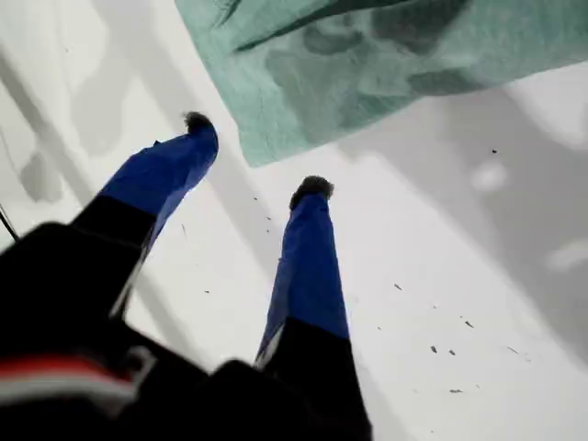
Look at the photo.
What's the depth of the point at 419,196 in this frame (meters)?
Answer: That's 0.201 m.
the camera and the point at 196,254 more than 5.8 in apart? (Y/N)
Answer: Y
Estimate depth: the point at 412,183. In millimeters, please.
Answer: Close to 200 mm.
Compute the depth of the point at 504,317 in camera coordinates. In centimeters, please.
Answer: It's roughly 20.4 cm from the lens.
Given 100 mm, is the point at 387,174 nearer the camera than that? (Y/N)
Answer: N
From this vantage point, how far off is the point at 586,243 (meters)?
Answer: Maybe 0.170 m.
